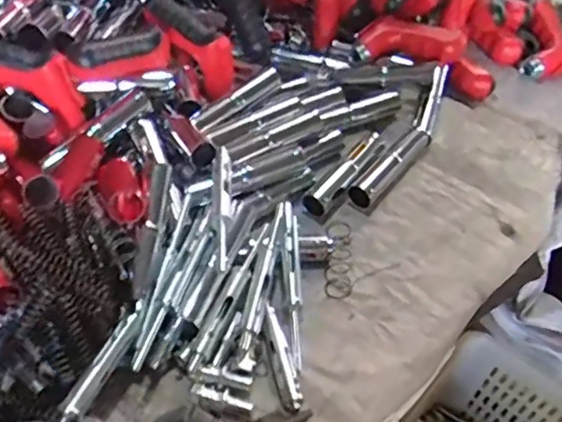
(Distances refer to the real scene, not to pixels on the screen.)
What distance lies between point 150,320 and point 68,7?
427 mm

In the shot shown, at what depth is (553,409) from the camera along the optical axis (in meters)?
0.826

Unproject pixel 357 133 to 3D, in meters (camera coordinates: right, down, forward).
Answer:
(0.087, -0.086, 0.663)

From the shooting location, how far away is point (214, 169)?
1.815 ft

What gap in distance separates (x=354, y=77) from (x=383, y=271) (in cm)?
27.7

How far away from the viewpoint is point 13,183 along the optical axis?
20.20 inches

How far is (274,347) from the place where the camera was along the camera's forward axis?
0.481 meters

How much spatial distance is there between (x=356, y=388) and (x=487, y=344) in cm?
45.7

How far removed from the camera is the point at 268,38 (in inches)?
29.25

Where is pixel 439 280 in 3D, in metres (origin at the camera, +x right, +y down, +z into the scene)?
(0.150, 0.067, 0.536)

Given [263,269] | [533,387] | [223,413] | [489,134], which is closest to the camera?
[223,413]

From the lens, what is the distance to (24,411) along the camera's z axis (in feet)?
1.418

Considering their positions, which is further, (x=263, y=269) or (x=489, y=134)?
(x=489, y=134)

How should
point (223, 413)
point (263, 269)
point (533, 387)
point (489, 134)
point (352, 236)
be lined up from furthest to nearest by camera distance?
1. point (533, 387)
2. point (489, 134)
3. point (352, 236)
4. point (263, 269)
5. point (223, 413)

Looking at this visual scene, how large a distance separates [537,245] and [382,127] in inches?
9.30

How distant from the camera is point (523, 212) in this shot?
61.6cm

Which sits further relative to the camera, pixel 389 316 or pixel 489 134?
pixel 489 134

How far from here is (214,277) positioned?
1.602ft

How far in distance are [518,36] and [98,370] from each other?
0.686 meters

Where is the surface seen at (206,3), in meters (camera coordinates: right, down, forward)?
(-0.099, -0.274, 0.800)

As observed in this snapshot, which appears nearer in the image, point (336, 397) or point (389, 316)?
point (336, 397)

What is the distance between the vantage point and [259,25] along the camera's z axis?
0.747 metres

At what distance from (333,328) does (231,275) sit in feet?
0.340
